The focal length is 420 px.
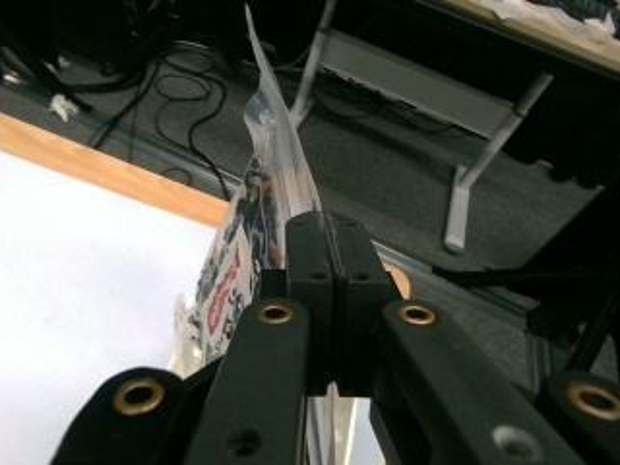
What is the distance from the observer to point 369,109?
1.921 metres

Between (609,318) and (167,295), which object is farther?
(609,318)

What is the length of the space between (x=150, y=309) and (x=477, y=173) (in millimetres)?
1491

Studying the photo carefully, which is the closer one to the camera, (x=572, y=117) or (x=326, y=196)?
(x=326, y=196)

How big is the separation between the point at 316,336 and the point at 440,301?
135.3cm

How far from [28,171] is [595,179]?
219.7 cm

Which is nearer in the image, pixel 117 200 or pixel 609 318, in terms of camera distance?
pixel 117 200

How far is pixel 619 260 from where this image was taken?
44.53 inches

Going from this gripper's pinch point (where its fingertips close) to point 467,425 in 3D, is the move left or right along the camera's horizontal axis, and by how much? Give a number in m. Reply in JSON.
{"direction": "right", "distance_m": 0.017}

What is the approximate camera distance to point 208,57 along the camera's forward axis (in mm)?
1842

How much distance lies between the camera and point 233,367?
0.060m

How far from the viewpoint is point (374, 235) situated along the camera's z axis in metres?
1.455

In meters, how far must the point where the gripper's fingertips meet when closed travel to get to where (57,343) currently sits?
0.352

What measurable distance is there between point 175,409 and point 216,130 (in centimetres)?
159.6

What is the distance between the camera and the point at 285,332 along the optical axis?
2.67 inches

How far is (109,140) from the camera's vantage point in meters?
1.389

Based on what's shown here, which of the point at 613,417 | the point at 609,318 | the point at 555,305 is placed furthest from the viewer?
the point at 555,305

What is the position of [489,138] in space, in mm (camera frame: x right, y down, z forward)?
(660, -348, 1597)

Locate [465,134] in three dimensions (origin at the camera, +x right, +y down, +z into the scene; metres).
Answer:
(0.721, -0.456, 2.002)

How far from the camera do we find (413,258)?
4.701ft

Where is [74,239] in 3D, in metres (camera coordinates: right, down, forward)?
(-0.250, 0.007, 0.431)

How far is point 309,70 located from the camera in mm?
1570

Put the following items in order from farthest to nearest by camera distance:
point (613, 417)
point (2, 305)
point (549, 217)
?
point (549, 217) → point (2, 305) → point (613, 417)

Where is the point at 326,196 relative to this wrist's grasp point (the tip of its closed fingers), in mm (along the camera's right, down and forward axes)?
(54, -134, 1391)

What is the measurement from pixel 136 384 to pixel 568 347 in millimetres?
1583

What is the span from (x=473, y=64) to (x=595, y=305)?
33.37 inches

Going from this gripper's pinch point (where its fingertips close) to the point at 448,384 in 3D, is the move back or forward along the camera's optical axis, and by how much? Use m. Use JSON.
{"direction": "back", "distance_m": 0.055}
